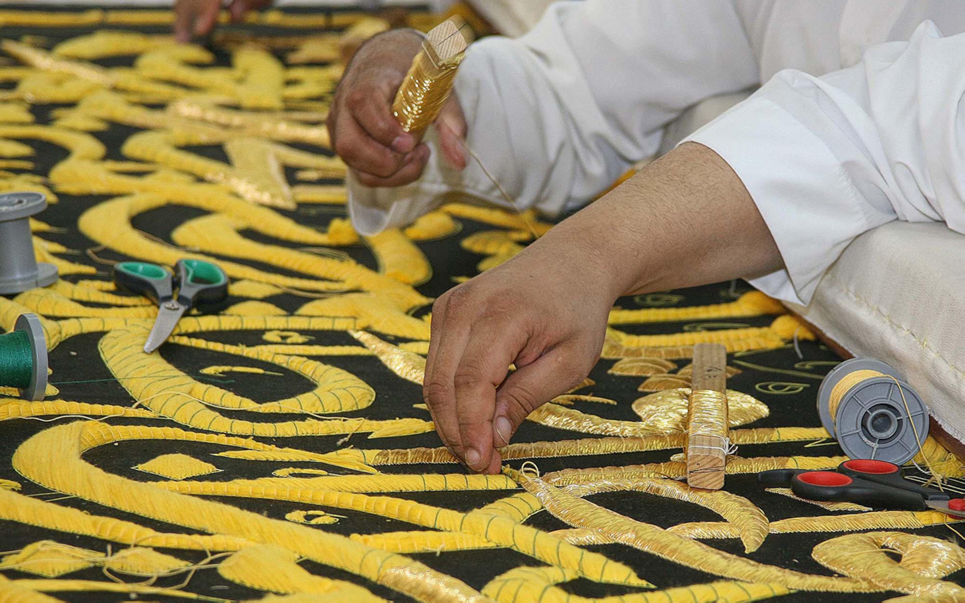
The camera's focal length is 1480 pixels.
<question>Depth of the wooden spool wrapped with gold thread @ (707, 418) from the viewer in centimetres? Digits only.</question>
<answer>88.2</answer>
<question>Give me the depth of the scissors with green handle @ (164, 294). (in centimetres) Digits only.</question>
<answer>103.2</answer>
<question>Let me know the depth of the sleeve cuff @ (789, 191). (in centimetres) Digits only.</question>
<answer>93.6</answer>
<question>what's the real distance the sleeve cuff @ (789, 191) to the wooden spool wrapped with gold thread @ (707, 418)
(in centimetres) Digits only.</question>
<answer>16.1</answer>
